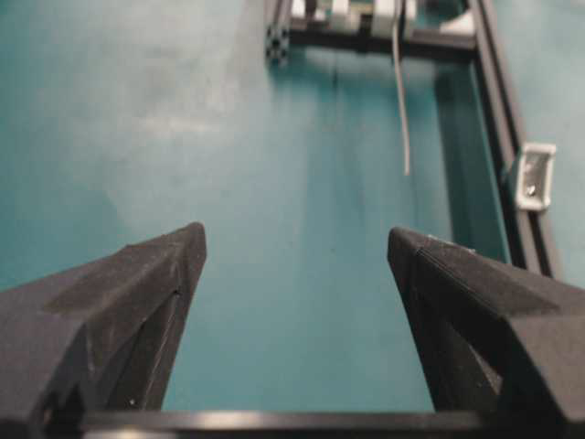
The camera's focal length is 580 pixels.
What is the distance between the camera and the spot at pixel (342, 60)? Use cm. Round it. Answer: 49cm
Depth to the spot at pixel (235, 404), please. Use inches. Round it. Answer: 11in
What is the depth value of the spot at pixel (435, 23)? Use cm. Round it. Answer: 53cm
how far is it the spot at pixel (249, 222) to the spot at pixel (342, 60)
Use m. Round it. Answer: 0.19m
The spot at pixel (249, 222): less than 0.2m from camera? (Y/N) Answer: N
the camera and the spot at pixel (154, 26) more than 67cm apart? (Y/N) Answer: N
